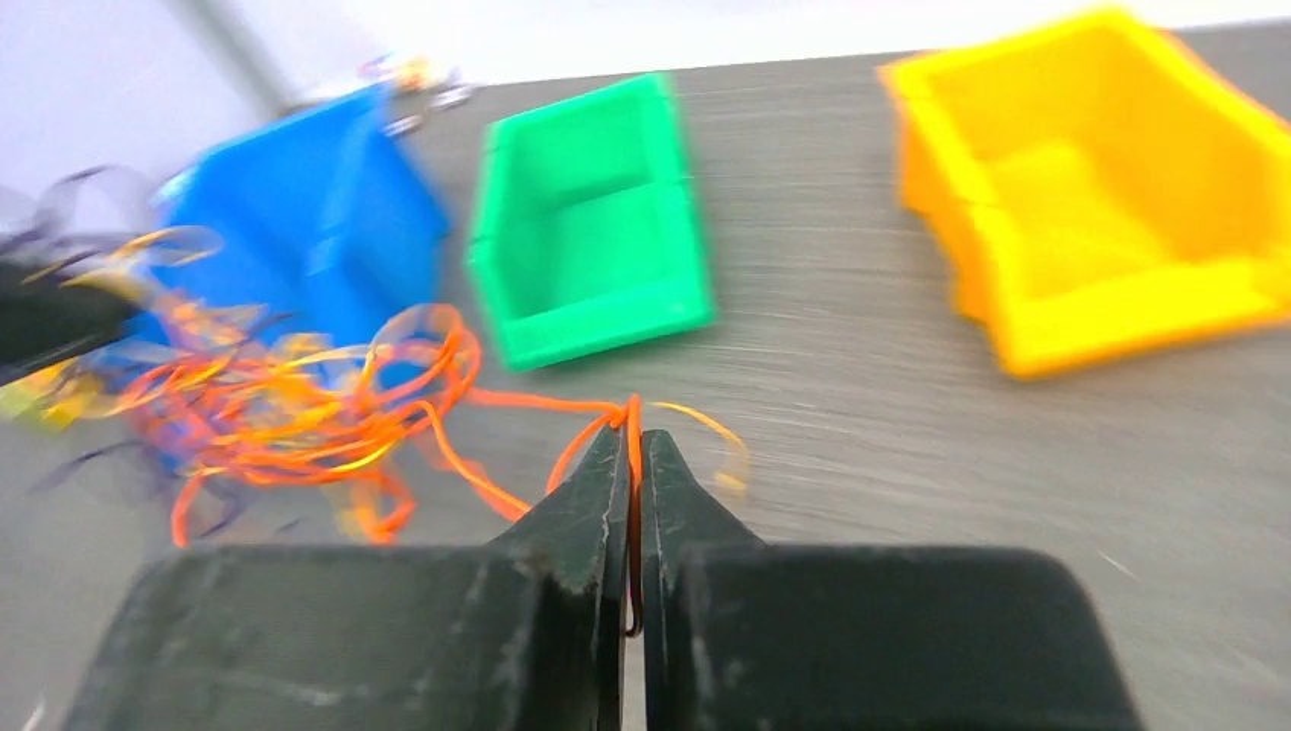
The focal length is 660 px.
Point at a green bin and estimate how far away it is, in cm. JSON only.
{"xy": [585, 255], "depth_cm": 45.7}
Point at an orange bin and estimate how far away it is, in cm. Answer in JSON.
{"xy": [1095, 163], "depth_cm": 37.2}
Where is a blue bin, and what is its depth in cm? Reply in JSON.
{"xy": [311, 194], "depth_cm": 51.0}
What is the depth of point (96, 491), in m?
0.456
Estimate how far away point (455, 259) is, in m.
0.502
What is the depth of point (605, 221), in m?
0.472
